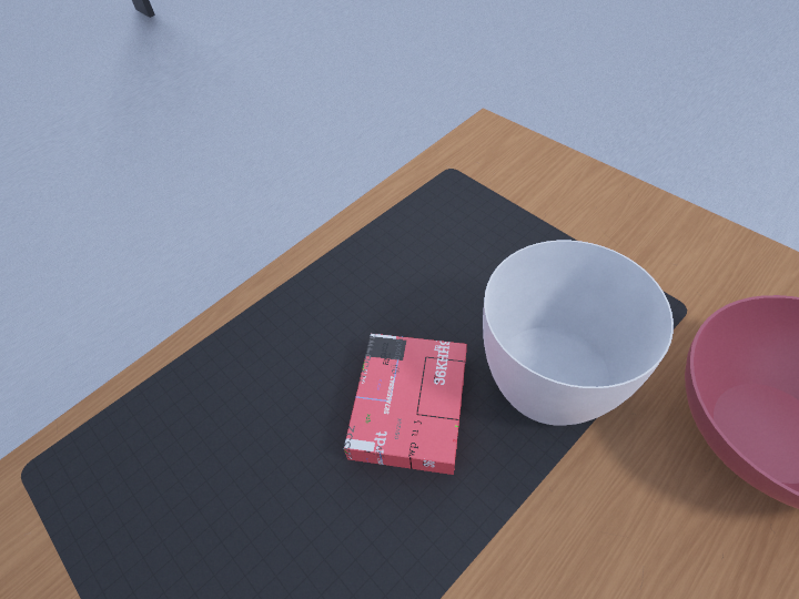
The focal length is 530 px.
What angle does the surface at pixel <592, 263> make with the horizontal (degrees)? 87°
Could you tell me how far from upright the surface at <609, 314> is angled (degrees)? 12°
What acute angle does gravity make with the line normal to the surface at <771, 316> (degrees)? 71°
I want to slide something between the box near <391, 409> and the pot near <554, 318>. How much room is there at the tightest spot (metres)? 0.023 m
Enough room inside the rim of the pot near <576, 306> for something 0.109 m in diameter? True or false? True
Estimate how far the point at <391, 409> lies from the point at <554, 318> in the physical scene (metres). 0.212 m
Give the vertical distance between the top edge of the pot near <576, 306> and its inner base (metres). 0.119 m
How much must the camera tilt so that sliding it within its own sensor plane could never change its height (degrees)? 37°
